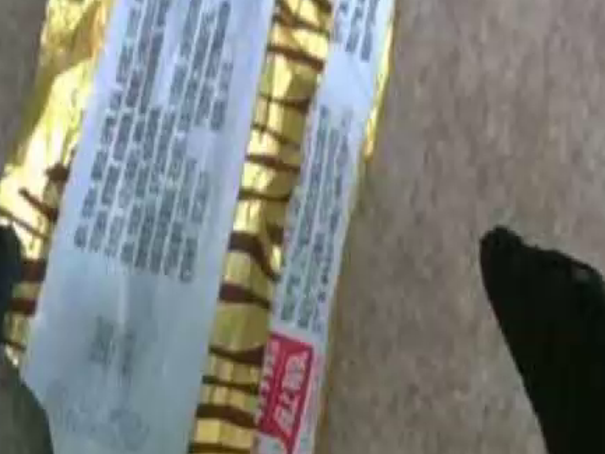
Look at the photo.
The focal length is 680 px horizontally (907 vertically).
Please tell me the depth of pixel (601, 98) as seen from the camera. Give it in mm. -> 173 millimeters.
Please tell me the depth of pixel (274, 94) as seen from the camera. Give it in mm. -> 143 millimeters.
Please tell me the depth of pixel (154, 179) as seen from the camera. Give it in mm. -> 134 millimeters.
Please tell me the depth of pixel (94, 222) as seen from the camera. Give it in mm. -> 130 millimeters.
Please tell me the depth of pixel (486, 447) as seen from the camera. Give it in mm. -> 156 millimeters.
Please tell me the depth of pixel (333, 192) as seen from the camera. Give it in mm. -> 145 millimeters.
